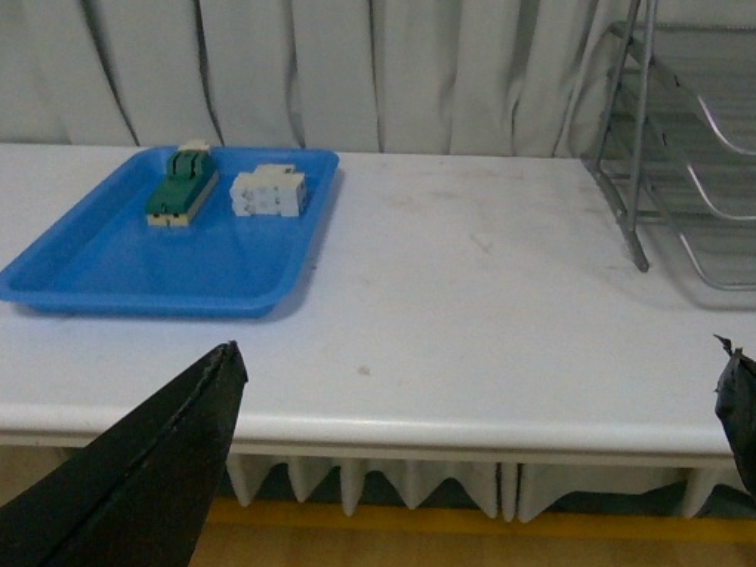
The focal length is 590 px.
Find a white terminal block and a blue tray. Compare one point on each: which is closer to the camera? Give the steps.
White terminal block: at (271, 190), depth ≈ 64.5 cm
Blue tray: at (101, 261), depth ≈ 58.3 cm
Comparison: 58.3 < 64.5
Closer to the camera: blue tray
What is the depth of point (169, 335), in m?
0.494
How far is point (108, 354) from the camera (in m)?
0.472
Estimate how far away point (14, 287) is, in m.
0.494
